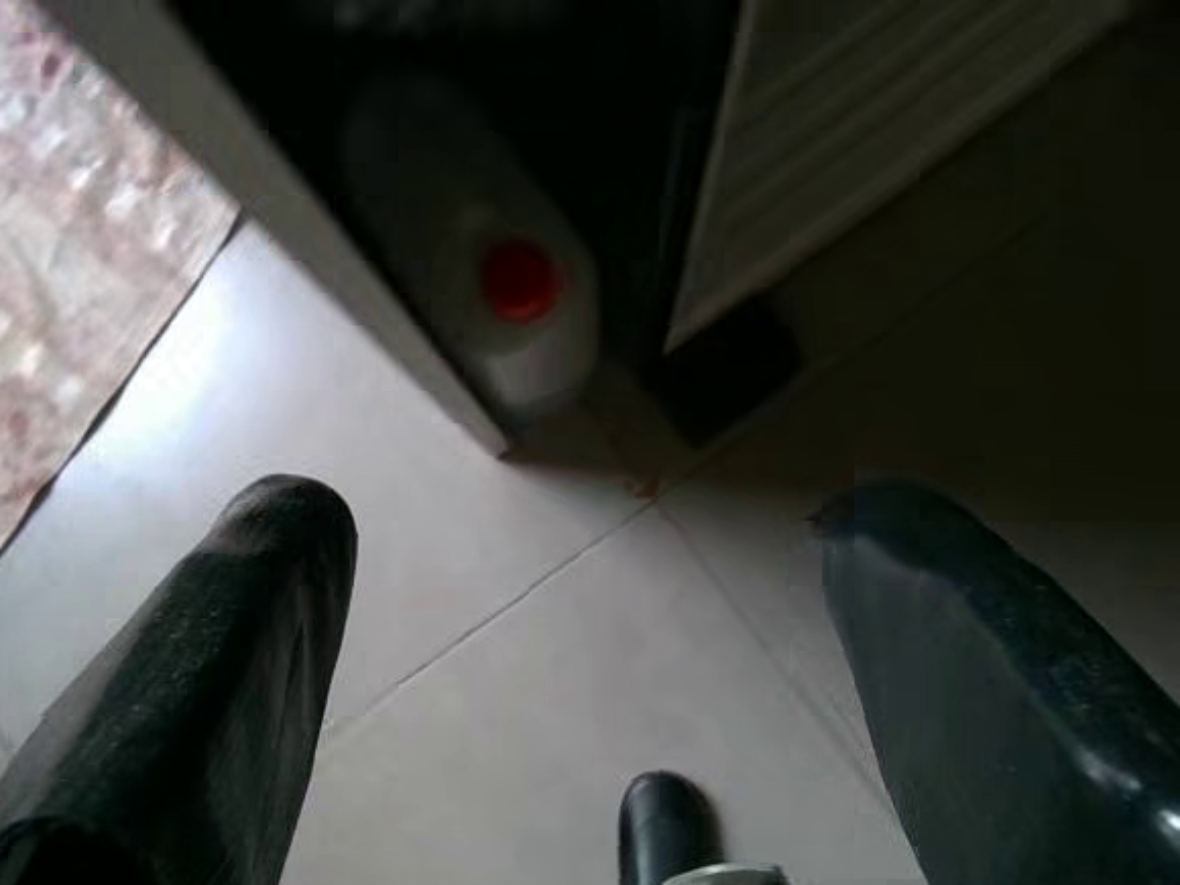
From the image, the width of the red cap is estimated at 4 centimetres.
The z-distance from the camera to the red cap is 44 centimetres.
